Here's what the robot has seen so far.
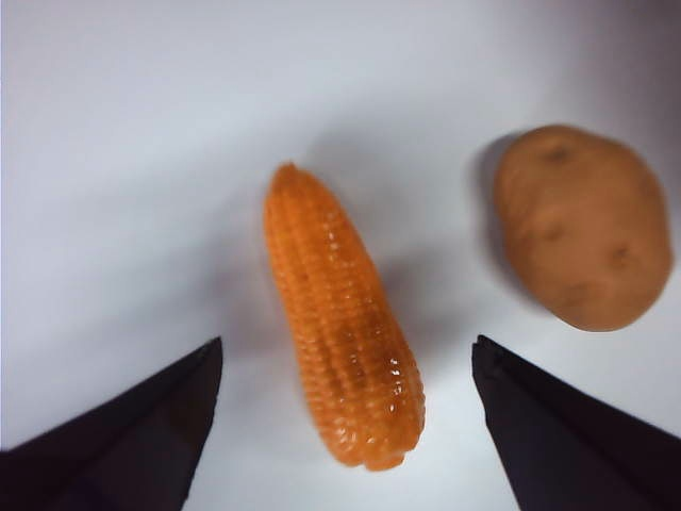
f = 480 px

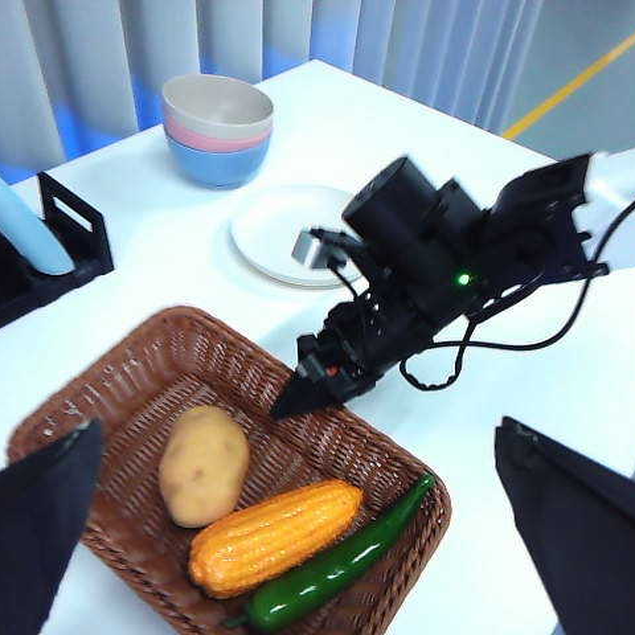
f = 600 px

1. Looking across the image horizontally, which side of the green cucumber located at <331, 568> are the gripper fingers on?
left
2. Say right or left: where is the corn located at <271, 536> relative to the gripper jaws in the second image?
left
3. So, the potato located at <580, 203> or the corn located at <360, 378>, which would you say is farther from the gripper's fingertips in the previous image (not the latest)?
potato
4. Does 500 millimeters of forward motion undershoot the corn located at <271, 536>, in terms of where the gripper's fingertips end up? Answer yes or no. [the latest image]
no
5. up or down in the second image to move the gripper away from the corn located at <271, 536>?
up
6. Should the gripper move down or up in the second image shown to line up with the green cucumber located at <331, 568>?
down
